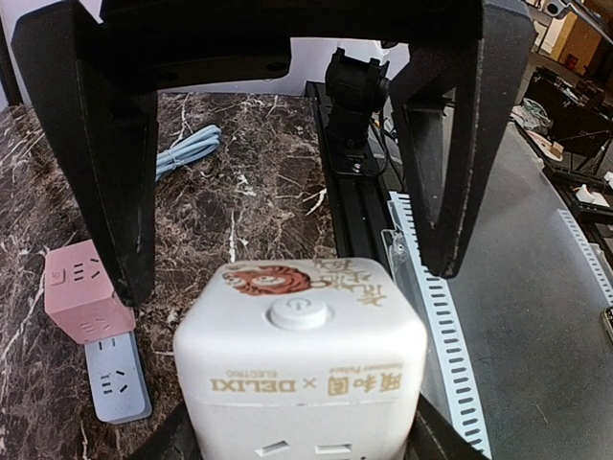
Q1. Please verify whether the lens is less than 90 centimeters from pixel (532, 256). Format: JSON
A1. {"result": true}

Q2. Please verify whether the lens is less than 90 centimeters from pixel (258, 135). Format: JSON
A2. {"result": true}

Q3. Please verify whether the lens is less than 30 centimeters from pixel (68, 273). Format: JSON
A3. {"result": true}

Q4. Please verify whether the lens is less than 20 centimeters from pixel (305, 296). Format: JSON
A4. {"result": true}

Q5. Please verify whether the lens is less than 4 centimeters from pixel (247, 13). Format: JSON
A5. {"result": false}

